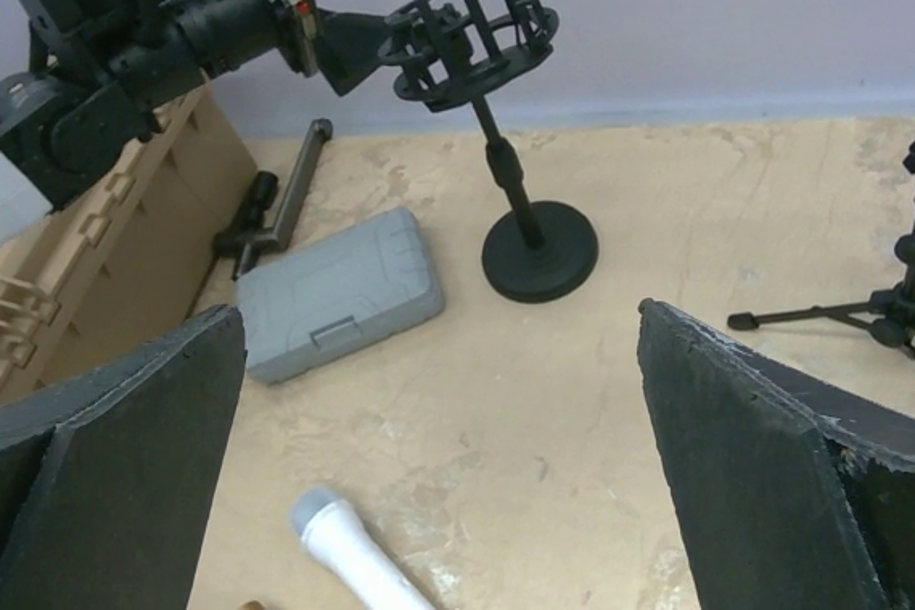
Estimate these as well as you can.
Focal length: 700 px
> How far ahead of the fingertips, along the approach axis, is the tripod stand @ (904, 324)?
Roughly 18.7 centimeters ahead of the tips.
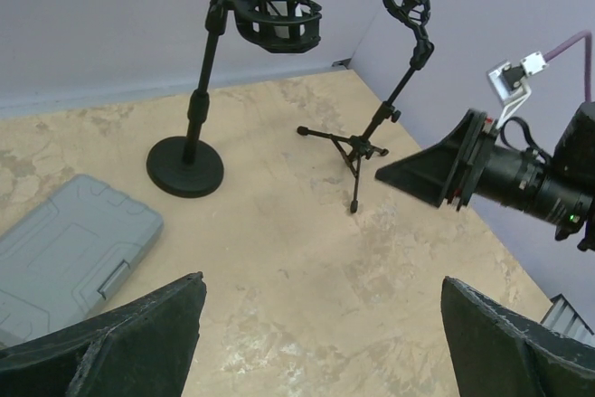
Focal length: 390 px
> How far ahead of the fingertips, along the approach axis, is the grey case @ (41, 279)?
Roughly 13.3 centimeters ahead of the tips.
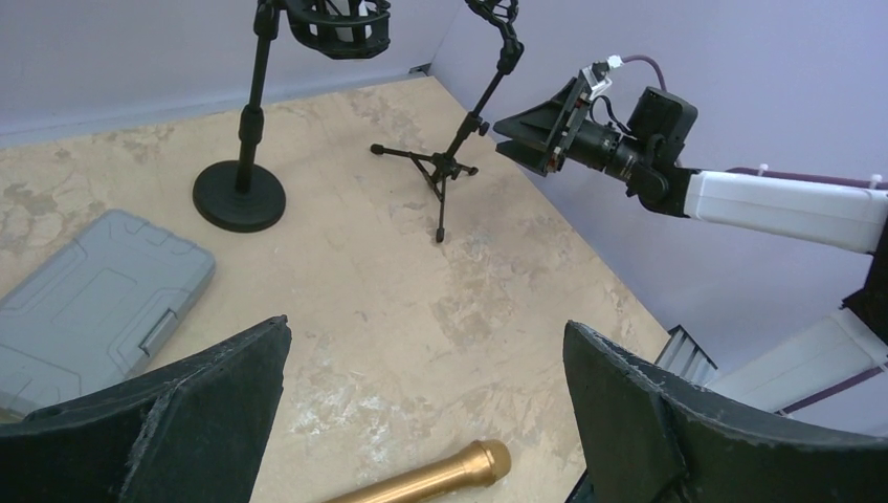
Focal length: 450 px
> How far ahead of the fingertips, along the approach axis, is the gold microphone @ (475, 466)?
Roughly 7.1 centimeters ahead of the tips.
